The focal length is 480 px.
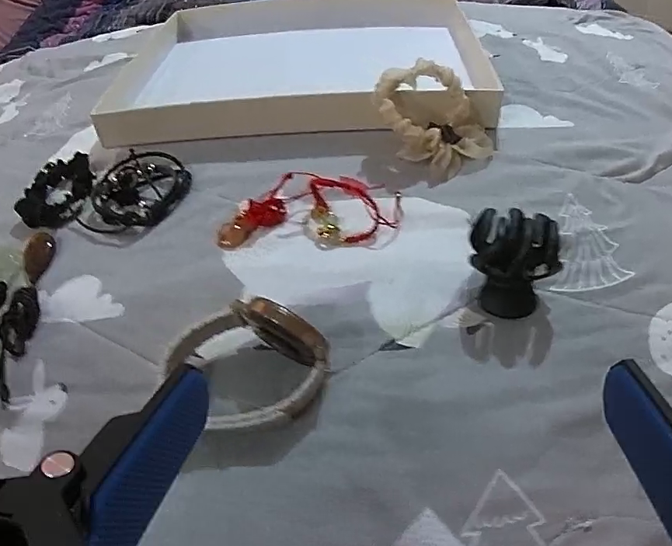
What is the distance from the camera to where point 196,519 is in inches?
7.04

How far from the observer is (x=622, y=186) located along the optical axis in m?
0.286

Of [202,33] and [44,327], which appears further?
[202,33]

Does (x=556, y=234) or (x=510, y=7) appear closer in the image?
(x=556, y=234)

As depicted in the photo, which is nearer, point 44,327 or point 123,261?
point 44,327

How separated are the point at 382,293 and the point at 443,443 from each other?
3.40 inches

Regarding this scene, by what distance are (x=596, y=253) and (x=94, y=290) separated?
0.300 m

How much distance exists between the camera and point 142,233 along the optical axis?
0.963 feet

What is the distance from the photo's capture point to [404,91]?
12.45 inches

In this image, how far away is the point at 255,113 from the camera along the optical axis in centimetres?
33.4

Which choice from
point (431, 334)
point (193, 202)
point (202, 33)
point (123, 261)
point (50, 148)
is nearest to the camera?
point (431, 334)

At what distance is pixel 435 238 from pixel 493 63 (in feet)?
0.804

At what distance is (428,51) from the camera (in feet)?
1.416

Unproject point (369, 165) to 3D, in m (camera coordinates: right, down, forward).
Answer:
(0.022, -0.073, 0.318)

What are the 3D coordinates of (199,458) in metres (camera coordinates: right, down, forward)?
(-0.063, 0.083, 0.197)

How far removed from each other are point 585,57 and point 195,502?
0.503m

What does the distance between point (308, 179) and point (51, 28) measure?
1.639 m

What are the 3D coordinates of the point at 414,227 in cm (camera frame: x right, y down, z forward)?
(4.6, -2.6, 27.7)

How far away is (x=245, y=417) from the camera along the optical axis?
19.3 cm

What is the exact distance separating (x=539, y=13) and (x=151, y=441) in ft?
2.023

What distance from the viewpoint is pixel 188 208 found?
0.304 meters

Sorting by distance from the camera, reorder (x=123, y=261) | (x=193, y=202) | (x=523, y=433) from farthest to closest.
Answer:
(x=193, y=202), (x=123, y=261), (x=523, y=433)

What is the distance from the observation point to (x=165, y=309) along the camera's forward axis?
0.829ft
